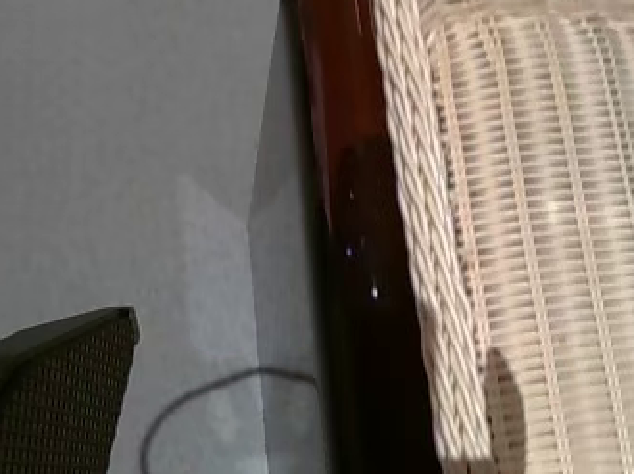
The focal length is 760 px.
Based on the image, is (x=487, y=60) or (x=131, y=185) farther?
(x=131, y=185)

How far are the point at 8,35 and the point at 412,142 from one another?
61.5 cm

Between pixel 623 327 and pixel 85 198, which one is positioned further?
pixel 85 198

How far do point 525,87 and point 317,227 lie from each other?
0.109 metres

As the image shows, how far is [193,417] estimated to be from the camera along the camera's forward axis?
638 mm

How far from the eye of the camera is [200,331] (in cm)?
65.8

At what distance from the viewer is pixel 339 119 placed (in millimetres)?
317

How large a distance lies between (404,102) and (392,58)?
1.8 centimetres

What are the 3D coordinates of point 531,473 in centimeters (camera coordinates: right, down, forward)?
(8.2, 9.0, 27.8)

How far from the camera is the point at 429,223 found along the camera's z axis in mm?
246

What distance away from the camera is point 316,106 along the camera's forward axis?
1.071 ft

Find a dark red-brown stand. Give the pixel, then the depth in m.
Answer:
[358, 315], 0.296 m

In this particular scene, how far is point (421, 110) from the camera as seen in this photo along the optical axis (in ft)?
0.839

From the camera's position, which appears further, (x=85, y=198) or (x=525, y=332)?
(x=85, y=198)

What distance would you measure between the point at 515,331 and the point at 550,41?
0.133 metres

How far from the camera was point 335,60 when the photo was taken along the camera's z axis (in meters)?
0.325

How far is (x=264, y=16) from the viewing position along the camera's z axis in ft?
2.426

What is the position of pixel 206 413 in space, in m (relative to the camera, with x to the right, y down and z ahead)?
(-0.092, 0.150, 0.639)
